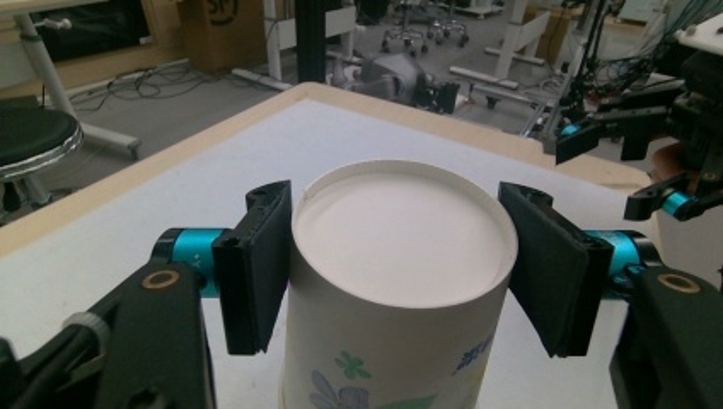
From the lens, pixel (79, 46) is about 207 cm away.
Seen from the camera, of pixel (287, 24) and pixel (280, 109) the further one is pixel (287, 24).
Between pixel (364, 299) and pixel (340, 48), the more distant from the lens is pixel (340, 48).
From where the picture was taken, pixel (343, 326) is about 8 cm away.
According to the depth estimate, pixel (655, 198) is 24 cm from the camera.
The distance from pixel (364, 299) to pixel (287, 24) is 231 cm.
